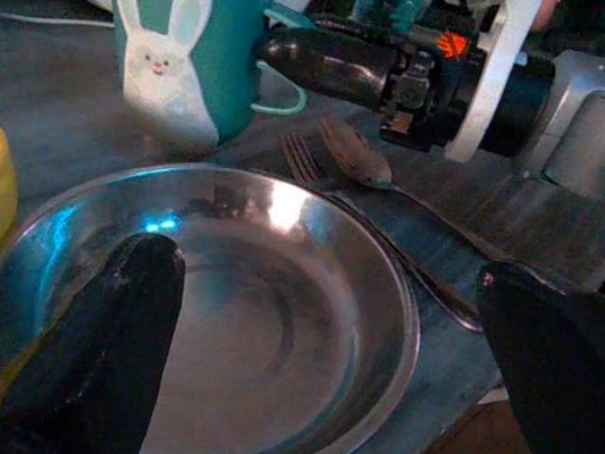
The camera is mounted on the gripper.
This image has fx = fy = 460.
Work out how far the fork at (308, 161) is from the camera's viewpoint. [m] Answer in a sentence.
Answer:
The depth of the fork at (308, 161) is 0.296 m.
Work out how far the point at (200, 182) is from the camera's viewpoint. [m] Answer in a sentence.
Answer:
The depth of the point at (200, 182) is 0.220 m.
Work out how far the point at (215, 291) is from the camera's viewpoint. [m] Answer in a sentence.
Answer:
The depth of the point at (215, 291) is 0.201 m.
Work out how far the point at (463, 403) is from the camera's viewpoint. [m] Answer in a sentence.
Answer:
The depth of the point at (463, 403) is 0.184 m.
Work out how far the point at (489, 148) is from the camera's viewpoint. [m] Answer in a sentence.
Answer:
The depth of the point at (489, 148) is 0.223 m.
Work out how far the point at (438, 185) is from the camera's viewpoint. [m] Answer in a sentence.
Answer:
The depth of the point at (438, 185) is 0.300 m.
